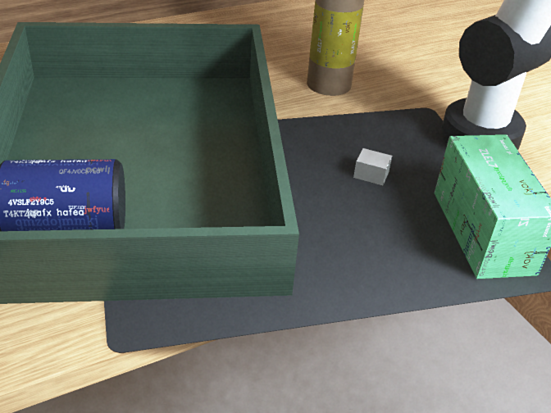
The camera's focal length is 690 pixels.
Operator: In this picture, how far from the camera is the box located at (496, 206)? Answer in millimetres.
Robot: ~622 mm
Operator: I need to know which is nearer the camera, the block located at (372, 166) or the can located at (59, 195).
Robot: The can
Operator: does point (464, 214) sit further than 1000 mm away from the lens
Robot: Nope
